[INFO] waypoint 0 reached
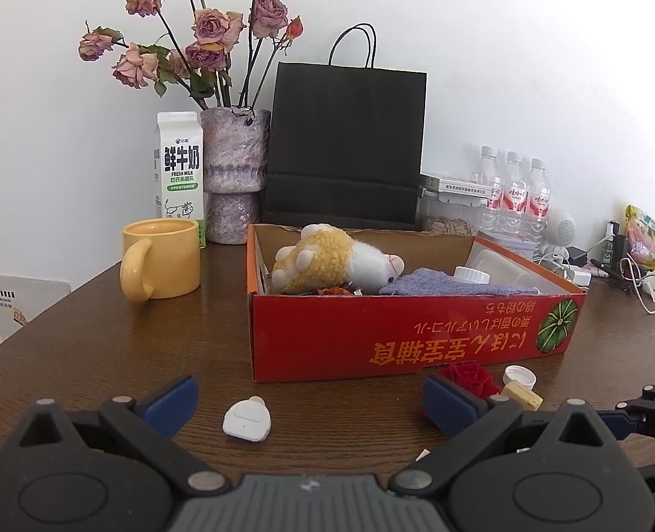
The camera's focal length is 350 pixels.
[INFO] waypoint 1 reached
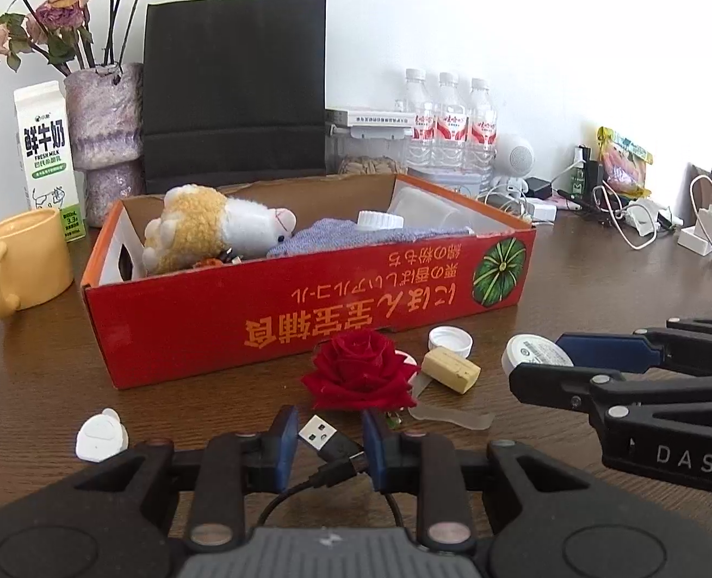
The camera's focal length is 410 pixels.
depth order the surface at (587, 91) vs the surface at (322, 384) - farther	surface at (587, 91)
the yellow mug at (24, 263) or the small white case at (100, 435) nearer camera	small white case
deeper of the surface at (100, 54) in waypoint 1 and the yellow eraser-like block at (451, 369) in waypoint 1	surface at (100, 54) in waypoint 1
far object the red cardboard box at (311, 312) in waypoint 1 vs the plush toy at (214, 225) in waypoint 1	plush toy
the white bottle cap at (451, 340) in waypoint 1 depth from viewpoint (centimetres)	27
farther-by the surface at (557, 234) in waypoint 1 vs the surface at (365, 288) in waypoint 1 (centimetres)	31
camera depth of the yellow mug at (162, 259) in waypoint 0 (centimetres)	35
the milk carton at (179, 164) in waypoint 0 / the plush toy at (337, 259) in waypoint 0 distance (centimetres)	34
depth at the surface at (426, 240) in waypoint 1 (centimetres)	26
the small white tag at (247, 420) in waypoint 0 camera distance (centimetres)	19
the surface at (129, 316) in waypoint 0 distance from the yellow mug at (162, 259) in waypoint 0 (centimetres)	7
